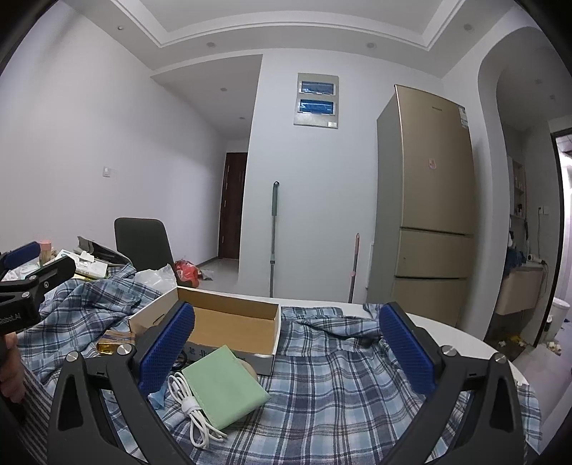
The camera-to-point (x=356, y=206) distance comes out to 1.4 m.
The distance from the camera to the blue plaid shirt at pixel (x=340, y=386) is 0.2 m.
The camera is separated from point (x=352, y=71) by 1.3 m.
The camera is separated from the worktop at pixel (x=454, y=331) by 0.4 m.
